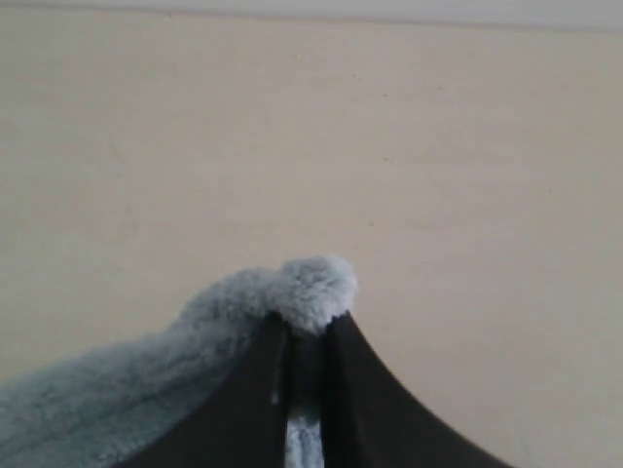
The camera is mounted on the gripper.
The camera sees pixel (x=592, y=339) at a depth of 10 inches.
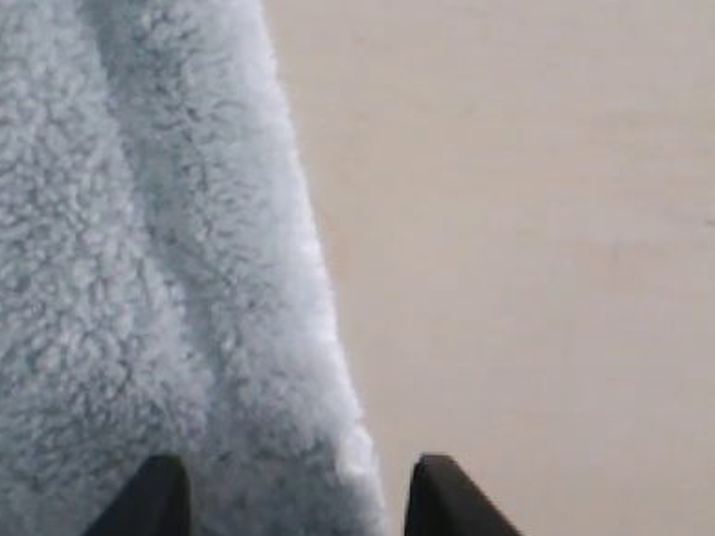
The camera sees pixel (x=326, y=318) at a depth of 5 inches.
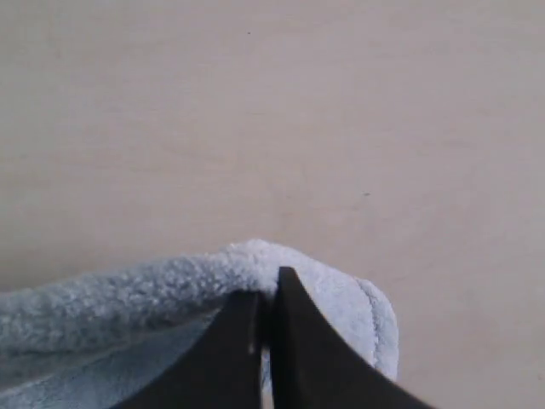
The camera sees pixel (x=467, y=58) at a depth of 12 inches.
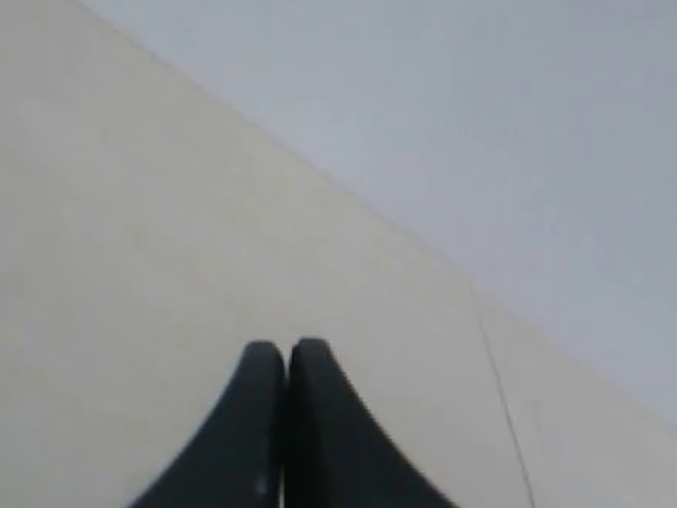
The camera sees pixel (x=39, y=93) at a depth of 19 inches.
